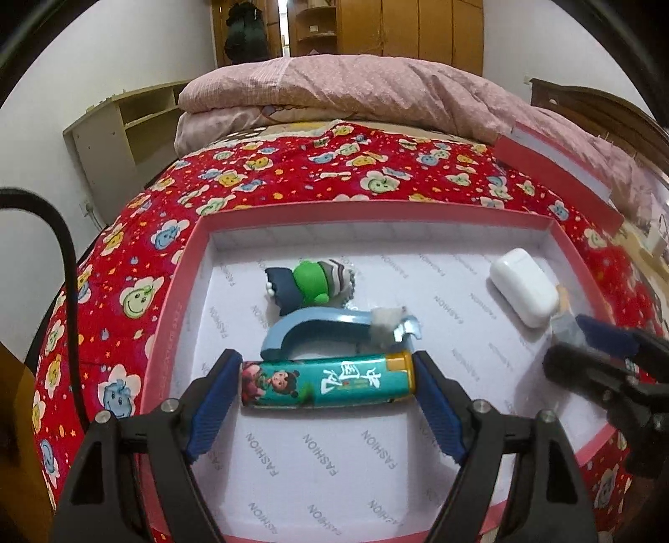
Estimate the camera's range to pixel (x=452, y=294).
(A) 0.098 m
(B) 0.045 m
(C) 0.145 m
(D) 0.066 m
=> C
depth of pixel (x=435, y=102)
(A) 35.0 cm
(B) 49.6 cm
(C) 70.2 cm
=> B
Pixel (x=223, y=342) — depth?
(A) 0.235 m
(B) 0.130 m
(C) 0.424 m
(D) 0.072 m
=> B
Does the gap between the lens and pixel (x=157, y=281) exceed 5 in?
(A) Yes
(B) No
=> A
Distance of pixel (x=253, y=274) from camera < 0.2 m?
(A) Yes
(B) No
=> A
